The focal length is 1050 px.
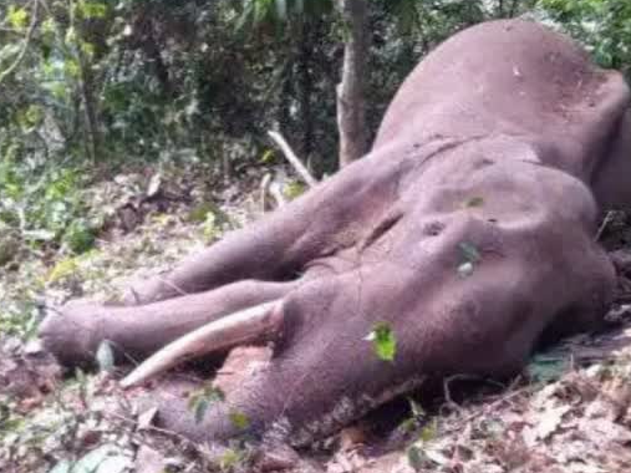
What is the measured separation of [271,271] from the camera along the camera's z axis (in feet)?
12.1

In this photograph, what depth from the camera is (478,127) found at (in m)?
3.88

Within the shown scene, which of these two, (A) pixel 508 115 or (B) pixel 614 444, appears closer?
(B) pixel 614 444

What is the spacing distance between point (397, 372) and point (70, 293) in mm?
2201

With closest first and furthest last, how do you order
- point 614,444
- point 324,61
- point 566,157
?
point 614,444
point 566,157
point 324,61

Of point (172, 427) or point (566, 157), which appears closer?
point (172, 427)

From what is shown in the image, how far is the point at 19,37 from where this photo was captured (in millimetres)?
7674

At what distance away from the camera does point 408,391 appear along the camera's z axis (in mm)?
3086

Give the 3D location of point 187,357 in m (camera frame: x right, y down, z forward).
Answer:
(-0.40, 0.38, 3.24)

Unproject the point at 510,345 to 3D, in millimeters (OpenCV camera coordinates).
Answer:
(573, 320, 3088)

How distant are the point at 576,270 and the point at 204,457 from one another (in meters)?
1.27

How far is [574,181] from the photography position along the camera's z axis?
11.6ft

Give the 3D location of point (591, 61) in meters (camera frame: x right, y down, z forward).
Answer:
(1.19, -0.75, 4.56)

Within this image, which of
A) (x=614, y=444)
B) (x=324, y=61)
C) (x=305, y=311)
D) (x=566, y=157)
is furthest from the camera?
(x=324, y=61)

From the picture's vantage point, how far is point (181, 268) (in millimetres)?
3798

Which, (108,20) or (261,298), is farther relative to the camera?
(108,20)

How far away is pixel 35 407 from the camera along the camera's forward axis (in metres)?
3.49

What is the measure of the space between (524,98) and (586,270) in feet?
3.35

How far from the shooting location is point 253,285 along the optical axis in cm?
346

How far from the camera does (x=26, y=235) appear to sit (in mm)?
6013

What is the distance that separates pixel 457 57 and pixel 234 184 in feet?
8.43

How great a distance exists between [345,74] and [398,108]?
849 millimetres

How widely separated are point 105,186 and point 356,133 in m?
2.28
